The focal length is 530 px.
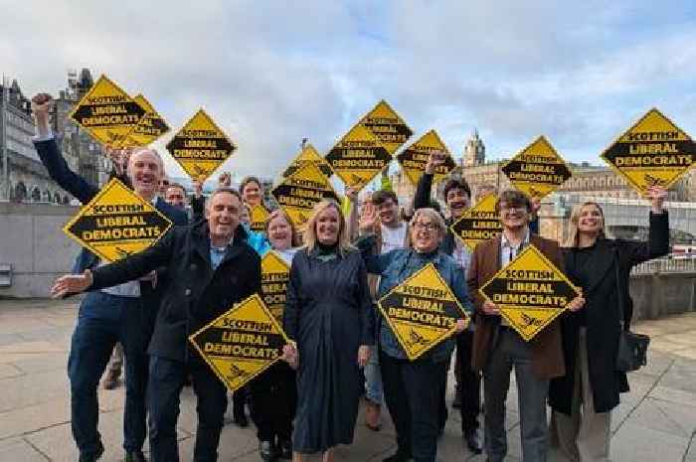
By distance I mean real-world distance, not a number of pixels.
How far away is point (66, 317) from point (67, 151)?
62144mm

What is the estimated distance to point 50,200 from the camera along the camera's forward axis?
51.5m

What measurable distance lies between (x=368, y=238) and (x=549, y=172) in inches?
94.4

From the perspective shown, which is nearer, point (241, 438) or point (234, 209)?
point (234, 209)

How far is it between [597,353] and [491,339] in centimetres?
81

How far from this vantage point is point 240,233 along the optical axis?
3637 mm

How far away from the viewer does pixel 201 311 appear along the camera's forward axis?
337 cm

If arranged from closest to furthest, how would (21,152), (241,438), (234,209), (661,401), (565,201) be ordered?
(234,209), (241,438), (661,401), (565,201), (21,152)

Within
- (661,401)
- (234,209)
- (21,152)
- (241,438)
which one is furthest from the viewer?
(21,152)

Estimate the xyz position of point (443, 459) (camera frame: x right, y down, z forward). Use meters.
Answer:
(0.79, 1.88, 4.36)

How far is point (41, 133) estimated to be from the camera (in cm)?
375

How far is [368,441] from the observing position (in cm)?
465

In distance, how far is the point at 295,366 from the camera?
372 cm

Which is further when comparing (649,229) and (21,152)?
(21,152)

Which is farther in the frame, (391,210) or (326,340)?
(391,210)

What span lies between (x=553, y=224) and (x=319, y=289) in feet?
123

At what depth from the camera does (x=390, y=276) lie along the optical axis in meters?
4.09

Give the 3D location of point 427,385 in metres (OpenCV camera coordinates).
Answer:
(0.58, 1.12, 3.85)

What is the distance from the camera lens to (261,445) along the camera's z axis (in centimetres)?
421

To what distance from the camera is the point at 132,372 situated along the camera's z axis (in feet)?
12.3

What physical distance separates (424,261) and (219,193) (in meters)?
1.59

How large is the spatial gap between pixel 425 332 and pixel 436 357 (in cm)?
22

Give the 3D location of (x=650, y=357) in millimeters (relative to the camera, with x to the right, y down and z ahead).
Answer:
(5004, 2087, 8734)
